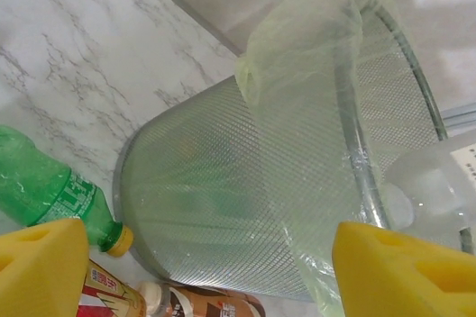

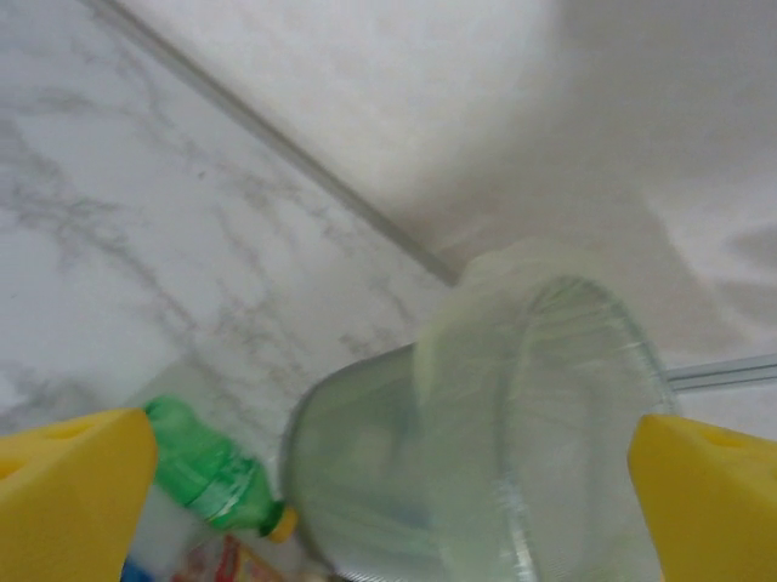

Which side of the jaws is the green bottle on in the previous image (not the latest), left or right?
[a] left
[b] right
a
